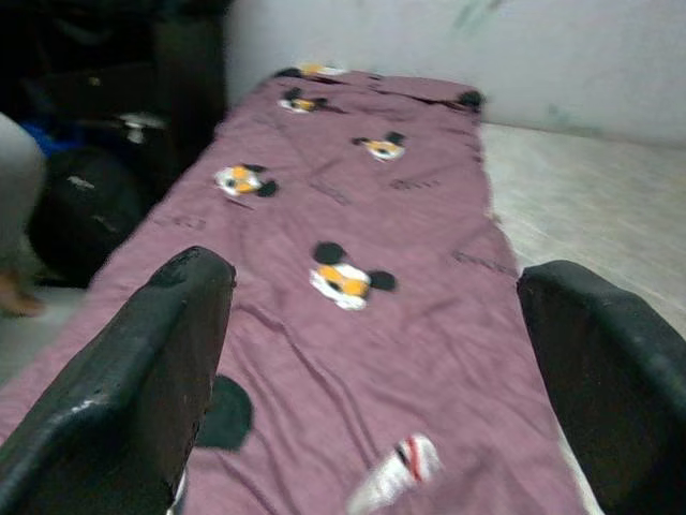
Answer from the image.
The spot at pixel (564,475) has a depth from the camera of 17.0 in.
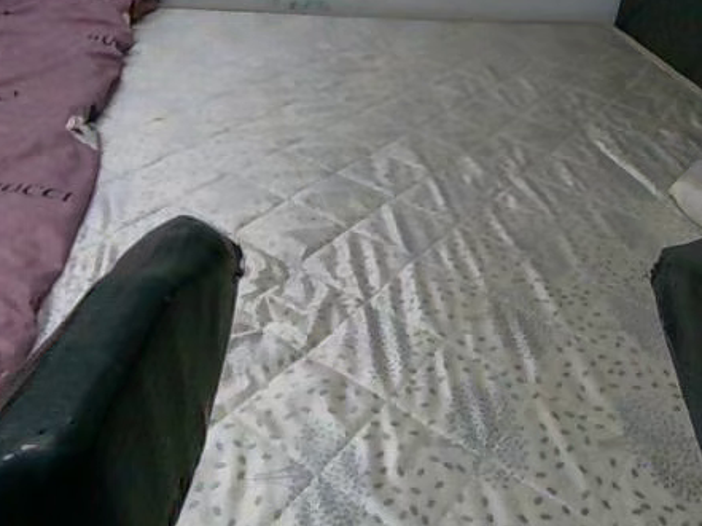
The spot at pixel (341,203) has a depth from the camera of 33.3 in.
